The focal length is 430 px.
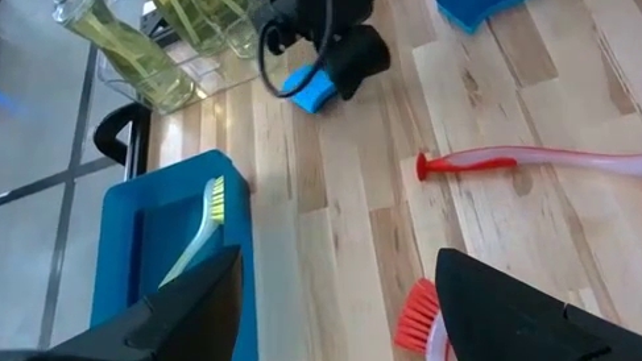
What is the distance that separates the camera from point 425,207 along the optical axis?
44.3 centimetres

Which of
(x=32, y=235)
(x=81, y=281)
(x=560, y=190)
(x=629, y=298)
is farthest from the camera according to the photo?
(x=32, y=235)

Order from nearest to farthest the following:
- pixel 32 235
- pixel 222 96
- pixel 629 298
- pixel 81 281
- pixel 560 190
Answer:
pixel 629 298, pixel 560 190, pixel 222 96, pixel 81 281, pixel 32 235

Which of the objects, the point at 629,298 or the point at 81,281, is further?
the point at 81,281

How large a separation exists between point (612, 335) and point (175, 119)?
657 mm

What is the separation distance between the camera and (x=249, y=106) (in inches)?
23.73

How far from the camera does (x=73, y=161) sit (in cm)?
226.7

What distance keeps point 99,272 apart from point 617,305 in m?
0.53

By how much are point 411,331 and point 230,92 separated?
425mm

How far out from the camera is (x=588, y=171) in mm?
396

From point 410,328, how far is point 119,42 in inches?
19.57

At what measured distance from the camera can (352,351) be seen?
0.41 m

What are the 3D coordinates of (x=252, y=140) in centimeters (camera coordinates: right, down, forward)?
(-9.2, -5.4, 57.4)

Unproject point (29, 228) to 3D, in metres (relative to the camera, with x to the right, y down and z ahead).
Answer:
(-1.532, 0.252, 2.173)

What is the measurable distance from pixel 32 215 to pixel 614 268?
2.58 meters

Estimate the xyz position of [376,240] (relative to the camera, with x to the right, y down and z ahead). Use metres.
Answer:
(0.058, 0.063, 0.448)

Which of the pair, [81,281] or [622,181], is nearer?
[622,181]

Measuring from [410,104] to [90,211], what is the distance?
198.3 cm

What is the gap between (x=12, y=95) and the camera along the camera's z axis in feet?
9.36

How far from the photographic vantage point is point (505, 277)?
89 mm

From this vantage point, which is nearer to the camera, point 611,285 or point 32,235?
point 611,285

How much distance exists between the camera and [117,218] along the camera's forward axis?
56.2 cm

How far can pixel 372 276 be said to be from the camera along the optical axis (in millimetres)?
434
